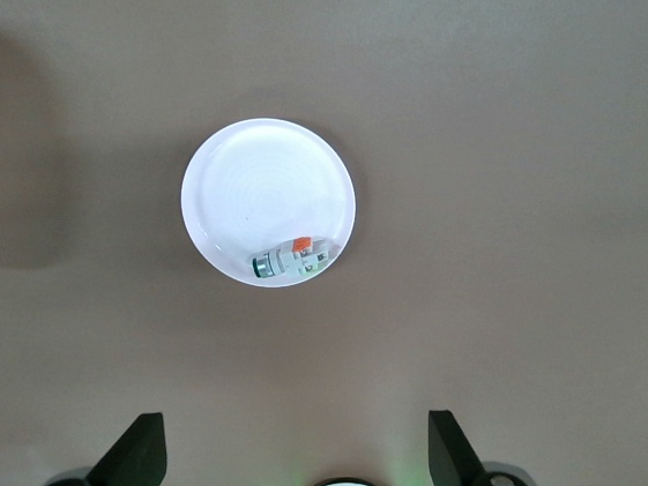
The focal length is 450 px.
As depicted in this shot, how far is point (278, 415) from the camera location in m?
0.593

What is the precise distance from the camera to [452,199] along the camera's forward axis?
483mm

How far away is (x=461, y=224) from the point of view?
493 mm

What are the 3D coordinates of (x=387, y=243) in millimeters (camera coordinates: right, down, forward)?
(71, 0, 503)

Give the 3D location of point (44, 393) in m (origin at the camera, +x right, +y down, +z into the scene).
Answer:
(-0.375, 0.202, 0.591)

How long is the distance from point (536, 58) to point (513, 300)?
0.865ft

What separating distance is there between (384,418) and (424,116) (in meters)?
0.389

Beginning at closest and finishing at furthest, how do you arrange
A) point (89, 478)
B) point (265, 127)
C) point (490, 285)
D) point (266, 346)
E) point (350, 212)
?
point (89, 478) < point (265, 127) < point (350, 212) < point (490, 285) < point (266, 346)

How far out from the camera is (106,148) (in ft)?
1.556

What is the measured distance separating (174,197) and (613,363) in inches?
22.31

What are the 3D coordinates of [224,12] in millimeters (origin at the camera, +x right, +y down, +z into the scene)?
(-94, -218, 426)

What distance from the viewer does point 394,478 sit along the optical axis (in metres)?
0.629

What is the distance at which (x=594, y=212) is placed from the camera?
48.3cm

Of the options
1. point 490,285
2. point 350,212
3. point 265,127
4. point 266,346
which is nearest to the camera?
point 265,127

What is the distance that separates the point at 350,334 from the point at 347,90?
0.281 m

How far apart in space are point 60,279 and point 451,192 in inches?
18.28

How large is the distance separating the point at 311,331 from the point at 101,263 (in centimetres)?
26.1

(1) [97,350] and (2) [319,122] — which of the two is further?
(1) [97,350]

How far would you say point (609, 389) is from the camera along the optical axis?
0.564 metres

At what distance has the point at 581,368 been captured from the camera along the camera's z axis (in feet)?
1.821

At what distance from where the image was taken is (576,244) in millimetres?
497

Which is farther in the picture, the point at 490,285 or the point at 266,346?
the point at 266,346
